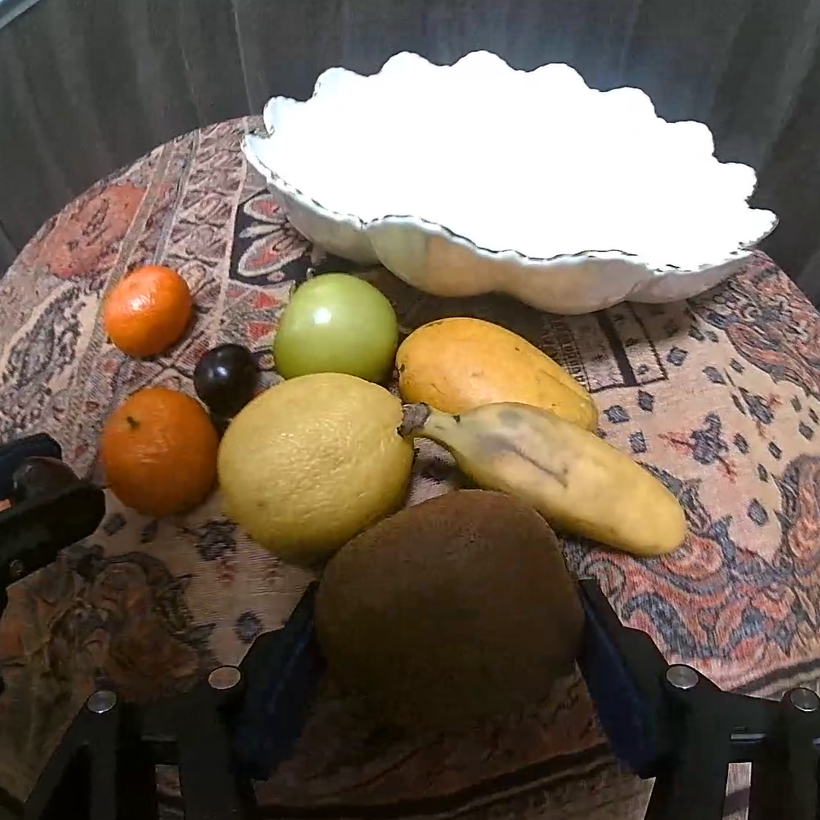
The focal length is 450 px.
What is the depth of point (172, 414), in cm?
13.4
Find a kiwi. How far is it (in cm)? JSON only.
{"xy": [451, 613], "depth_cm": 8.1}
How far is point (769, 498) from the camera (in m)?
0.157
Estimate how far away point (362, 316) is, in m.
0.147
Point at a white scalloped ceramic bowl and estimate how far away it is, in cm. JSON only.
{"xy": [475, 175], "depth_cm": 24.7}
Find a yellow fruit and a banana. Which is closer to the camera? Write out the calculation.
Yellow fruit: at (454, 366), depth ≈ 14.6 cm
Banana: at (589, 488), depth ≈ 12.3 cm
Compare the depths: 12.3 < 14.6
Closer to the camera: banana
